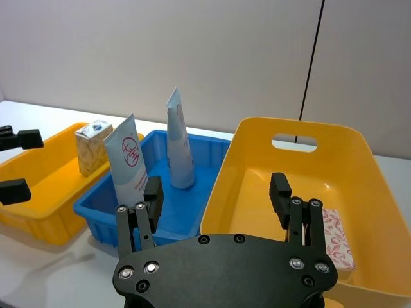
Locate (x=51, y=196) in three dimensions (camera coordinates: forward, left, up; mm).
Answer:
(428, 266, -75)

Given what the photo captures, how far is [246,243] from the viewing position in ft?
0.387

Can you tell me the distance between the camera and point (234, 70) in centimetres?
52.3

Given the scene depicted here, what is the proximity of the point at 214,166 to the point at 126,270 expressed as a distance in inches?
14.95

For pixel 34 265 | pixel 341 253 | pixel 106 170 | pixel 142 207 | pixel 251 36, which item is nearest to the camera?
pixel 142 207

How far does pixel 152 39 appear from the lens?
21.72 inches

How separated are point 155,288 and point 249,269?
4.0cm

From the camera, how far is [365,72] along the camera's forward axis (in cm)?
43.9

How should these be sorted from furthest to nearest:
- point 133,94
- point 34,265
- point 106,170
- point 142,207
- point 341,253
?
1. point 133,94
2. point 106,170
3. point 34,265
4. point 341,253
5. point 142,207

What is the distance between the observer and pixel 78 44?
2.030 feet

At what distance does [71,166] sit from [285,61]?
1.521 feet

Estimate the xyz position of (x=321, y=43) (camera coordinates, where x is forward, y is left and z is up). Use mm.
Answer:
(442, -201, 193)

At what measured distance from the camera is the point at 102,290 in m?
0.304

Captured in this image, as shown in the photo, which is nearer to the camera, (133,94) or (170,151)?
(170,151)

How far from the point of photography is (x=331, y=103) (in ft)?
1.591

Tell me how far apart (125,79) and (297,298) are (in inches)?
25.08

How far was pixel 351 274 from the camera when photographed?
0.274 meters

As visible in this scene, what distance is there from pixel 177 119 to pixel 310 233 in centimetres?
27.4

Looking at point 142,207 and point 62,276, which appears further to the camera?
point 62,276

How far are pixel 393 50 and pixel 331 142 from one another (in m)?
0.190

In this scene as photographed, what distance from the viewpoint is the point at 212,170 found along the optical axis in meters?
0.483

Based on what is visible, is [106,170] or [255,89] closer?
[106,170]

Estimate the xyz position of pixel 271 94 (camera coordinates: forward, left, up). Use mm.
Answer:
(521, -133, 119)
